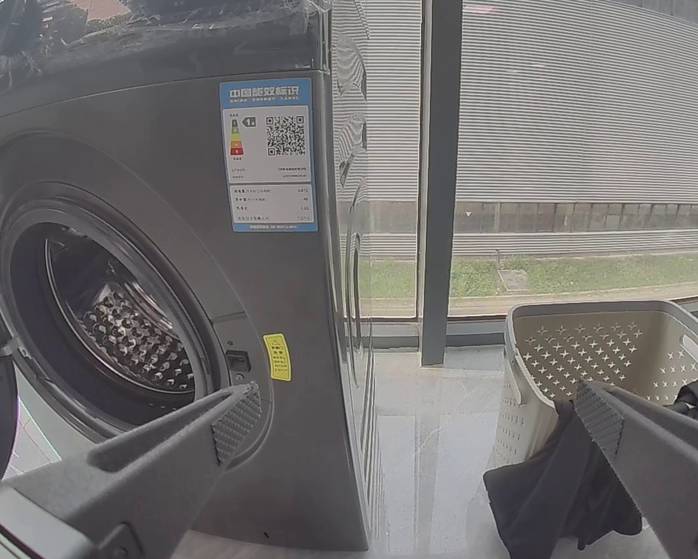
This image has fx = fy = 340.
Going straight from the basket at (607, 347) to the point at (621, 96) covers 70.4 cm.
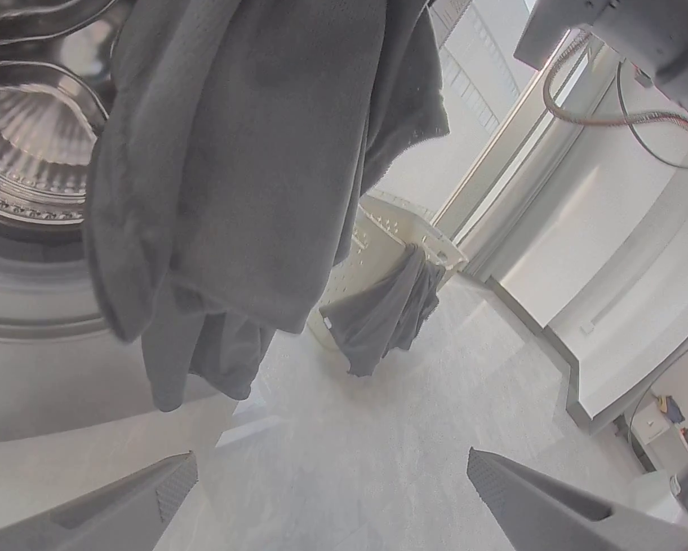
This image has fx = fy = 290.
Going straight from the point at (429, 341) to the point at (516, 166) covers 141.3 cm.
